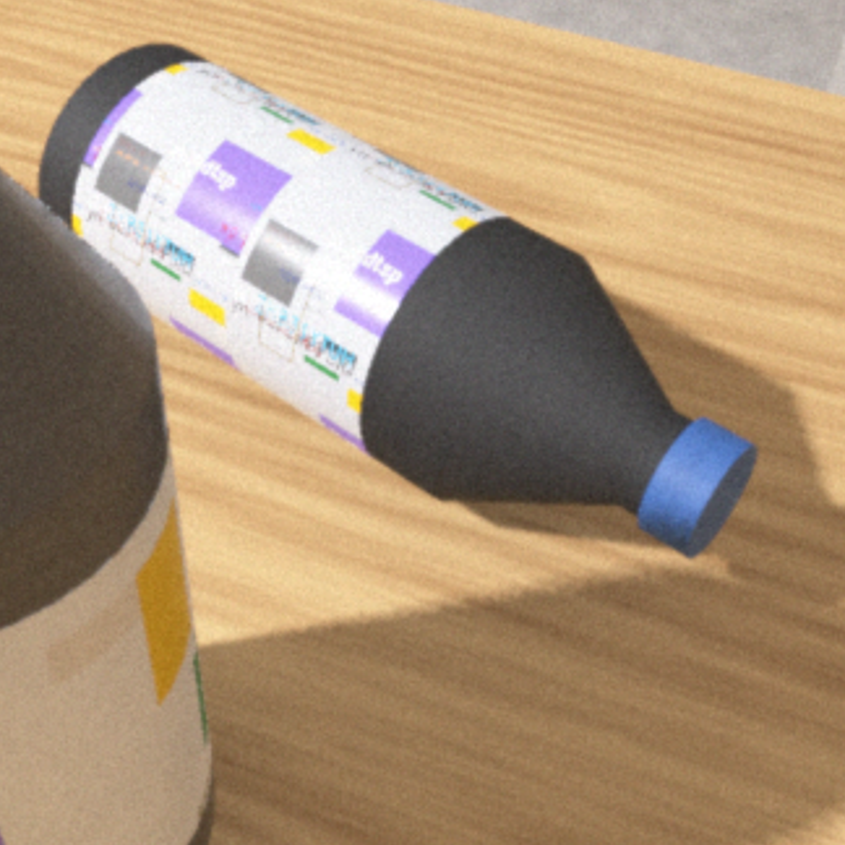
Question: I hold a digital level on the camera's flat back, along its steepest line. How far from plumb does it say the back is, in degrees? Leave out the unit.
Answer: 46

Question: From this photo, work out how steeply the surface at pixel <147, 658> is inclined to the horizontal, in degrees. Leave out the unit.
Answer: 90

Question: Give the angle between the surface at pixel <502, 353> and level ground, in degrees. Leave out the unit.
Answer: 44

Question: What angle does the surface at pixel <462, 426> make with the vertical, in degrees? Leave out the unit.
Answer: 17

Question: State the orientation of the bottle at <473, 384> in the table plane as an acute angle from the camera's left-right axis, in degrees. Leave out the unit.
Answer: 39

